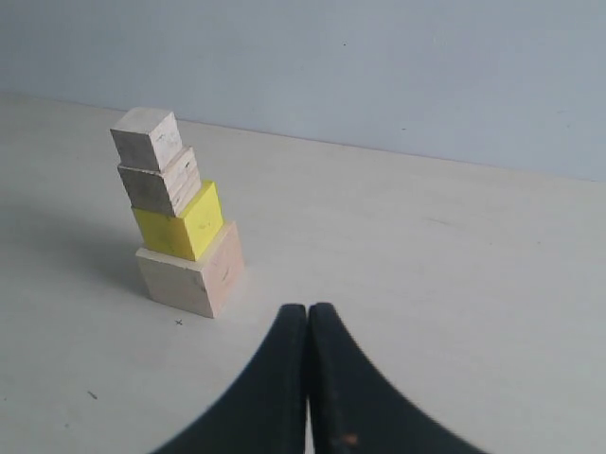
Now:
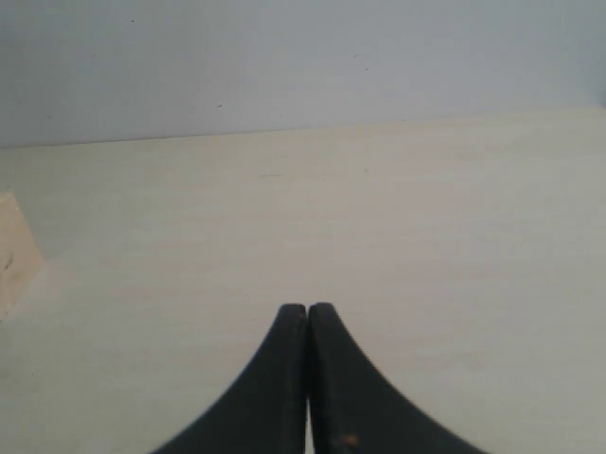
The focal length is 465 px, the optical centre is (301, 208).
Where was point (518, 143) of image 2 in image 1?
out of view
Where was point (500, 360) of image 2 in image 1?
out of view
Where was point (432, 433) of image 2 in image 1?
on the gripper
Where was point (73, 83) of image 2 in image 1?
[279, 87]
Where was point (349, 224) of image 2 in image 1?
[508, 307]
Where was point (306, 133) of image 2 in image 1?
[482, 172]
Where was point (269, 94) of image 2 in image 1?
[455, 129]
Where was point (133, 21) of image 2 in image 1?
[344, 46]
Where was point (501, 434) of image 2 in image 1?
out of view
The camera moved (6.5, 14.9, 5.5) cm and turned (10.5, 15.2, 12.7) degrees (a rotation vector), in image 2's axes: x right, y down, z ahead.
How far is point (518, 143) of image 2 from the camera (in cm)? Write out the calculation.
In image 1: out of view, so can't triangulate
Depth by eye ≈ 59.3 cm
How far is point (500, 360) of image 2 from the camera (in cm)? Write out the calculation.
In image 1: out of view, so can't triangulate
Depth by eye ≈ 32.2 cm
